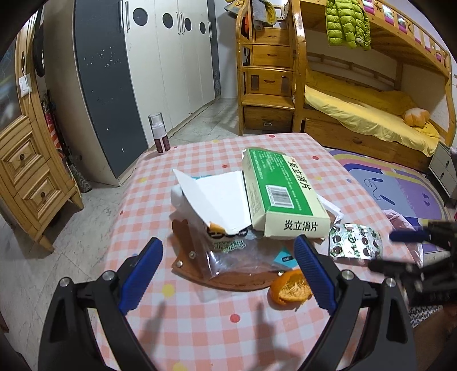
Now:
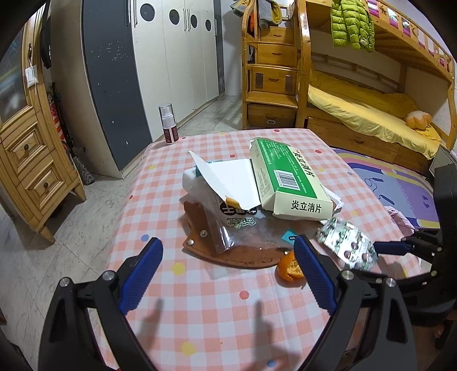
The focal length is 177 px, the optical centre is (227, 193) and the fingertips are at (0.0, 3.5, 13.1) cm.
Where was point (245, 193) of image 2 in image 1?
[234, 213]
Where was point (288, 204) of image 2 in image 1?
[280, 225]
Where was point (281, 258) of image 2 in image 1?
[274, 280]
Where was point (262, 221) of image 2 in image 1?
[253, 243]
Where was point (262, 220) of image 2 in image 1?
[253, 242]
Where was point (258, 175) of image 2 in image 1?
[249, 191]
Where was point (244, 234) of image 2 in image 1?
[232, 259]
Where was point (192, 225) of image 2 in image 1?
[181, 246]
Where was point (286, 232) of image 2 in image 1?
[279, 253]
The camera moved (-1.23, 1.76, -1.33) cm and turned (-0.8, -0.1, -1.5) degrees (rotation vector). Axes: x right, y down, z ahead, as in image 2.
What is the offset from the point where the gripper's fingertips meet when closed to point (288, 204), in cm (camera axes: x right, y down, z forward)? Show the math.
Same point in image 1: (280, 225)
Lens distortion: small
Corrected for the turn = (280, 225) rotated by (0.8, 0.1, 1.5) degrees = (279, 224)
Parallax in y = 224 - 204 = 20 px
Pixels from centre = 224 - 193 = 31 px
Depth = (focal length * move down - pixels from centre * move ahead) / parallax = (177 * 1.76 - 31 * (-1.33)) / 20 = (311.52 - (-41.23)) / 20 = 352.75 / 20 = 17.6 cm
Right of the camera ≈ 6.3 cm
Down from the camera ≈ 1.2 cm
From the fingertips = (right, down, depth) - fingertips = (6.3, 1.2, 17.6) - (0.0, 3.5, 13.1) = (6.3, -2.3, 4.5) cm
Is that point where the fingertips would close? no
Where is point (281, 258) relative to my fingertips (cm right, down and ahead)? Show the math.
Same point in image 1: (274, 280)
Lens distortion: too large to triangulate
Depth ≈ 17.5 cm
Right of the camera ≈ 5.8 cm
Down from the camera ≈ 7.1 cm
From the fingertips = (right, down, depth) - fingertips = (5.8, 7.1, 17.5) - (0.0, 3.5, 13.1) = (5.8, 3.6, 4.4) cm
Is that point where the fingertips would close? no
